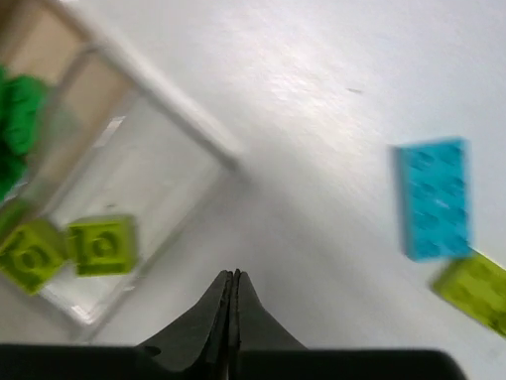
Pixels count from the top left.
In a horizontally flipped copy of this photo, is the lime brick at [33, 253] to the right or left of the green lego at [480, 288]?
right

Would shifting the green lego at [480, 288] a little to the right in the picture bring it closer to the lime brick at [33, 253] there?
no

